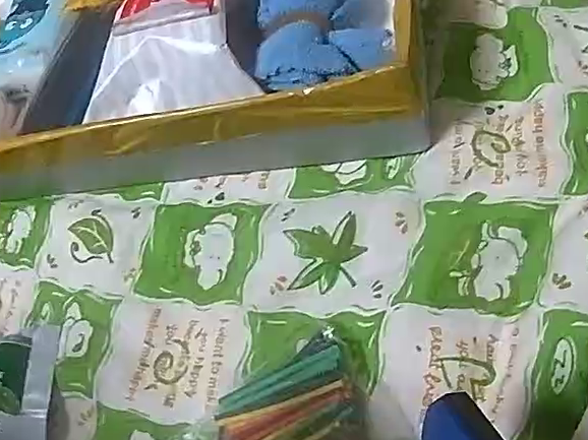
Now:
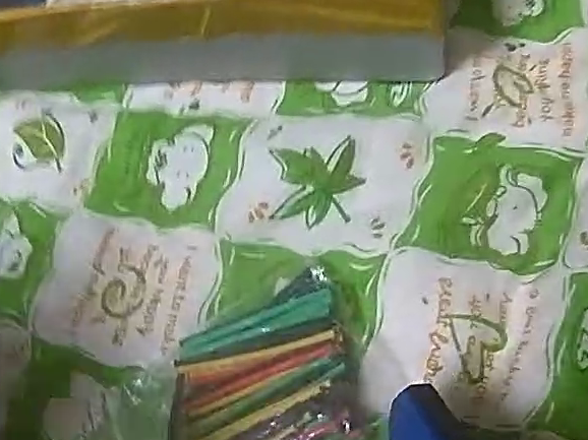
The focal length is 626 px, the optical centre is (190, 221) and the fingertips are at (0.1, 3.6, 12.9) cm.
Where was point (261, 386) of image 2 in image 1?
[285, 431]
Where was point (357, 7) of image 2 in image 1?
[343, 103]
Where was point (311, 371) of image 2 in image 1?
[325, 415]
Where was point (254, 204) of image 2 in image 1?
[274, 278]
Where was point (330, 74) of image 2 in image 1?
[333, 157]
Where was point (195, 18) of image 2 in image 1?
[210, 126]
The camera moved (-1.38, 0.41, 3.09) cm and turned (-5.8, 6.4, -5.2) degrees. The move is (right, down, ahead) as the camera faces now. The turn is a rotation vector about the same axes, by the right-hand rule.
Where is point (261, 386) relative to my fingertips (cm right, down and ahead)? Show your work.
Match in image 1: (285, 431)
Lens distortion: small
Corrected for the turn = (285, 431) rotated by (5.8, -6.4, 5.2) degrees = (197, 365)
Disparity in x = 197 − 261 = -64 px
Pixels from centre = 197 − 190 = 7 px
Depth = (focal length × move right − pixels from centre × move ahead) / disparity = (626 × (-1.38) − 7 × 3.09) / (-64) = (-863.88 − 21.63) / (-64) = -885.51 / (-64) = 13.8 cm
Right of the camera = (x − centre x) × depth / focal length = (261 − 190) × 13.8 / 626 = 1.6 cm
Down from the camera = (y − centre y) × depth / focal length = (386 − 221) × 13.8 / 626 = 3.6 cm
From the fingertips = (right, down, depth) − fingertips = (1.6, 3.6, 13.8) − (0.1, 3.6, 12.9) = (1.5, 0.0, 0.9) cm
If I closed now, would that point be between the fingertips? maybe
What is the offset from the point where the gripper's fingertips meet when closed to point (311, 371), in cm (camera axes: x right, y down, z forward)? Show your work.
Match in image 1: (325, 415)
Lens distortion: significant, but it mostly cancels in the depth
Corrected for the turn = (325, 415) rotated by (5.8, -6.4, 5.2) degrees = (236, 353)
Disparity in x = 236 − 311 = -75 px
Pixels from centre = 236 − 190 = 46 px
Depth = (focal length × move right − pixels from centre × move ahead) / disparity = (626 × (-1.38) − 46 × 3.09) / (-75) = (-863.88 − 142.14) / (-75) = -1006.02 / (-75) = 13.4 cm
Right of the camera = (x − centre x) × depth / focal length = (311 − 190) × 13.4 / 626 = 2.6 cm
Down from the camera = (y − centre y) × depth / focal length = (371 − 221) × 13.4 / 626 = 3.2 cm
From the fingertips = (right, down, depth) − fingertips = (2.6, 3.2, 13.4) − (0.1, 3.6, 12.9) = (2.5, -0.4, 0.5) cm
If I closed now, would that point be between the fingertips? maybe
